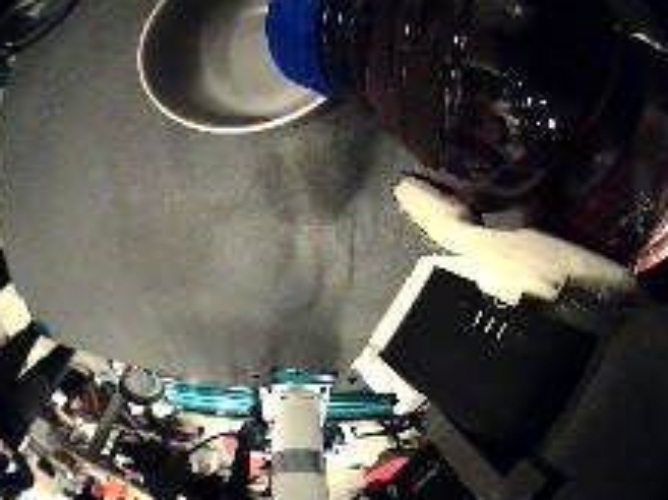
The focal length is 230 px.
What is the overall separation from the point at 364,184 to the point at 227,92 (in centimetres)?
13.7

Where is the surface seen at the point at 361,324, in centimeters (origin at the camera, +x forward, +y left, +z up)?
(24.7, -3.1, -8.2)

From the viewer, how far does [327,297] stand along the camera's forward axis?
23.1 centimetres

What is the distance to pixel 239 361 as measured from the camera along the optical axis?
24.6cm

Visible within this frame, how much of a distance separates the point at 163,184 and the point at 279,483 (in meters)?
0.45

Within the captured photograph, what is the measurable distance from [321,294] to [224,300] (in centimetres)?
10.2

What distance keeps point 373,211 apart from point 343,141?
0.217ft

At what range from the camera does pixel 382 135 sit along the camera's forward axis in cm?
18.9

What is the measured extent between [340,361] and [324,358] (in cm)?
2.0

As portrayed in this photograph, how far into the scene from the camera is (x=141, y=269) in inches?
7.88

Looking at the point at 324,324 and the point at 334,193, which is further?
the point at 324,324

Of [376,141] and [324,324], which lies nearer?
[376,141]

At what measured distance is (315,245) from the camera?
0.21 metres

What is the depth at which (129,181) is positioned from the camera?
174 millimetres

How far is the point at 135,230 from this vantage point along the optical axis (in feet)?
0.62

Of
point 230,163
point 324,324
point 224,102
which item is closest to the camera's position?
point 224,102

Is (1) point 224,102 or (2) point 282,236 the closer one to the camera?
(1) point 224,102

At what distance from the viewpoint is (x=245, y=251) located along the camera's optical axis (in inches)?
8.24

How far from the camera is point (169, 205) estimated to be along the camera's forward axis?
18.8 centimetres

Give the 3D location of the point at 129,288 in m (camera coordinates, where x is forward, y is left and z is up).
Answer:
(0.204, 0.232, -0.036)

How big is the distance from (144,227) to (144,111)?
114 millimetres

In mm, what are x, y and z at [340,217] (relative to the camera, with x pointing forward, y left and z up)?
(208, -5, 29)

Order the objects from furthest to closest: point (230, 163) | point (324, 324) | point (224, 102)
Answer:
point (324, 324) > point (230, 163) > point (224, 102)
